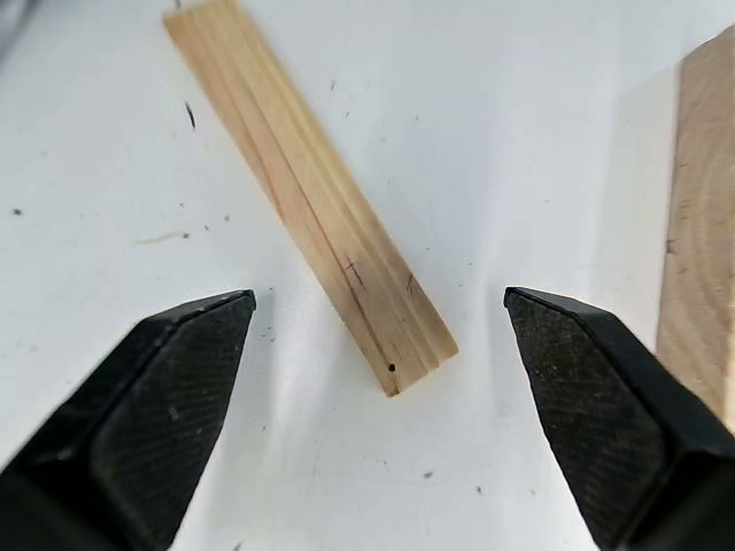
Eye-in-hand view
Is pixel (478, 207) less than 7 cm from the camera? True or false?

False

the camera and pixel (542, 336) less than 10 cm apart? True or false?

True

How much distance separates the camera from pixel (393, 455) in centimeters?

10.6

